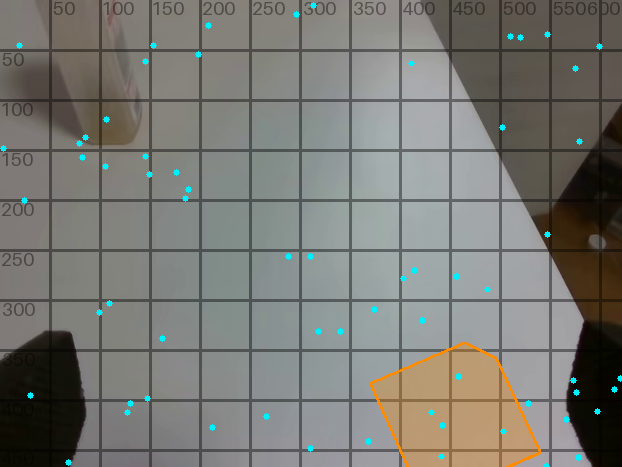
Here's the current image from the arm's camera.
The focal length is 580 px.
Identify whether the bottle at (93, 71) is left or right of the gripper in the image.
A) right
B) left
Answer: B
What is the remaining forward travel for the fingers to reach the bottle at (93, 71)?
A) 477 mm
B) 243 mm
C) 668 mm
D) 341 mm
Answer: D
